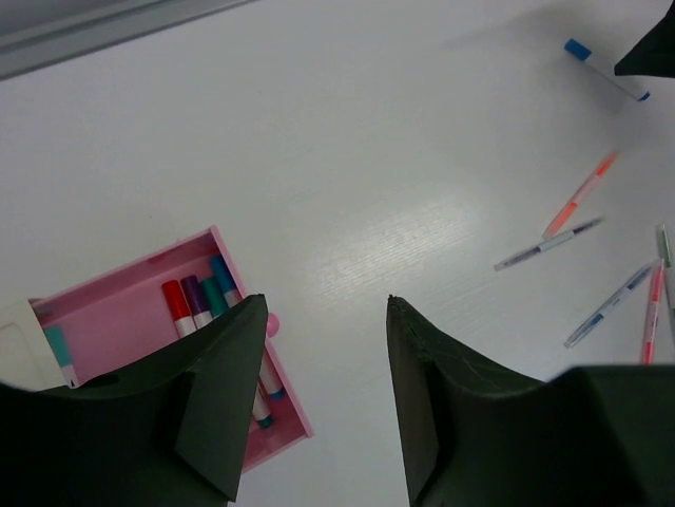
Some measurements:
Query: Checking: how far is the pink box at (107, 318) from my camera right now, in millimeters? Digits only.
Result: 309
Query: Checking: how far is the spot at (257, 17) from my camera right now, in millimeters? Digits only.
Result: 450
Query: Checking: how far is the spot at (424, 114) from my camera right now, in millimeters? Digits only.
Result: 467
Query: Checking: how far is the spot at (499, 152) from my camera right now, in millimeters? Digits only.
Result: 475
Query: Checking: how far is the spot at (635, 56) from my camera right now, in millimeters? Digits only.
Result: 453
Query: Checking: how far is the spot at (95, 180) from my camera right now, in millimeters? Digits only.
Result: 401
